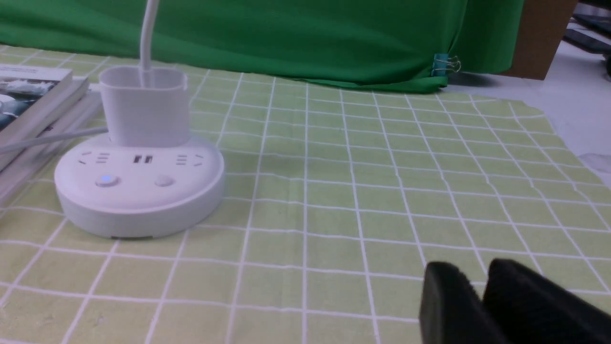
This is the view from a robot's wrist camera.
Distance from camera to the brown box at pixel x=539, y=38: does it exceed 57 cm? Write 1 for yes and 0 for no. 1
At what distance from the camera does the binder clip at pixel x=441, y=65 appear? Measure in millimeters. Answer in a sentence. The binder clip at pixel x=441, y=65 appears at a camera distance of 647 mm.
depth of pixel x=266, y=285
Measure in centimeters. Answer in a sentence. The z-distance from the camera to pixel x=266, y=285 is 31.6 cm.
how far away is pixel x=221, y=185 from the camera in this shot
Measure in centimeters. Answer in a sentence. Along the camera's viewing axis, pixel x=221, y=185 is 38.4 cm out.
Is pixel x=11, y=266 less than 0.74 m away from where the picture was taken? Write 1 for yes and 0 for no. 1
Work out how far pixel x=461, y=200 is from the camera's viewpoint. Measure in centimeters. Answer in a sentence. Looking through the camera, pixel x=461, y=200 is about 43.3 cm away.
